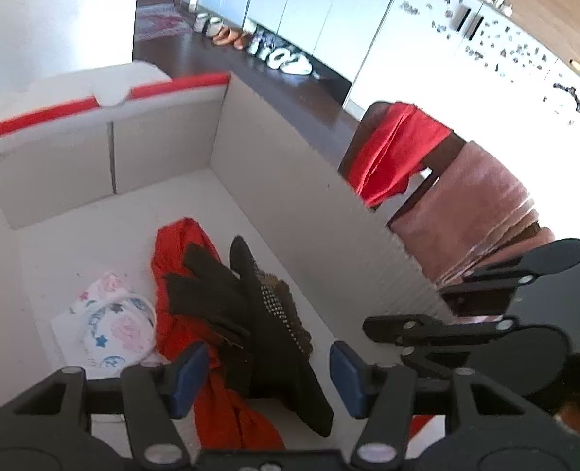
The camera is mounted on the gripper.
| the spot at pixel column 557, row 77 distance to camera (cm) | 112.8 |
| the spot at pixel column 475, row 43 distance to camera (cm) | 133.1 |
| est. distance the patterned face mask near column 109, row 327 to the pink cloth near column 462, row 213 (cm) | 50.5 |
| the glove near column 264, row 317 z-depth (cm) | 21.7 |
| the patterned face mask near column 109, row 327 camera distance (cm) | 22.7 |
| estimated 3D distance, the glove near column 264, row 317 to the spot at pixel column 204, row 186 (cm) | 16.7 |
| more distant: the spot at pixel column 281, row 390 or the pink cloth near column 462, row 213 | pink cloth near column 462, row 213 |
